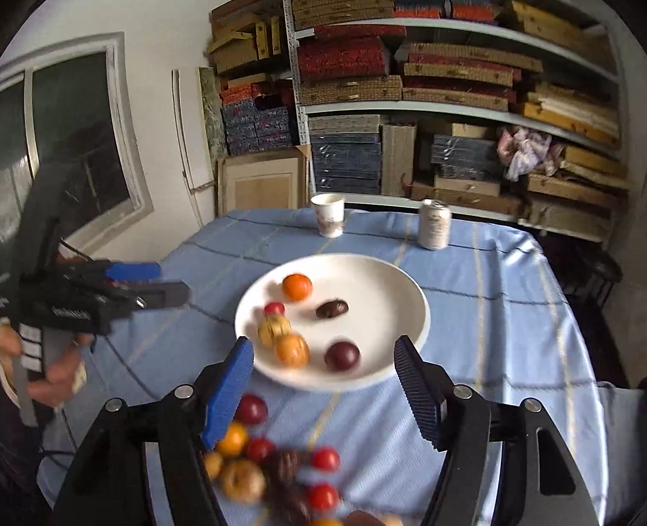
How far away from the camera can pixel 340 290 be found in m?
0.409

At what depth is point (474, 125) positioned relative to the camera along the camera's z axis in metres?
1.054

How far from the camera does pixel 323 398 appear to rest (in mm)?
260

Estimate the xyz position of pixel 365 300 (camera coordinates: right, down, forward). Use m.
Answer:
(0.062, 0.056, 0.385)

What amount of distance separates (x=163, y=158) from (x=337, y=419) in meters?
1.559

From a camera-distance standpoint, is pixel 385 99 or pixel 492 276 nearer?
pixel 492 276

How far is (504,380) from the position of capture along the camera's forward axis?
0.733ft

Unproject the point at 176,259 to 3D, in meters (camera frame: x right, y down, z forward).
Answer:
(-0.351, -0.012, 0.556)

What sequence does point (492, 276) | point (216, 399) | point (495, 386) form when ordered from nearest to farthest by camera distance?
1. point (216, 399)
2. point (495, 386)
3. point (492, 276)

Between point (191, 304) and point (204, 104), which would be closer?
point (191, 304)

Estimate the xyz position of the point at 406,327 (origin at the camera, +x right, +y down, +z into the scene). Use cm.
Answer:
(10.8, 8.3, 31.8)

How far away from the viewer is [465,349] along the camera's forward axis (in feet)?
0.948

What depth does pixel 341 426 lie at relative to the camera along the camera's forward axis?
22.9 centimetres

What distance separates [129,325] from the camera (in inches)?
14.94

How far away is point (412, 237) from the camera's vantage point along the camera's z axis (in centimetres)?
54.2

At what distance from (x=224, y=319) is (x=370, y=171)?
119.2 cm

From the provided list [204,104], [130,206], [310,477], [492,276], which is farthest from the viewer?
[204,104]

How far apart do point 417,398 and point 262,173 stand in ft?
4.980

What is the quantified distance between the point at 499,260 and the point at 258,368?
459 mm

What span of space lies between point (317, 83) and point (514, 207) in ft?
3.945

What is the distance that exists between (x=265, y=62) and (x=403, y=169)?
109.3 cm

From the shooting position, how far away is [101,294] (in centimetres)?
11.3

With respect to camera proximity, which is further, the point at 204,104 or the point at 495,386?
the point at 204,104
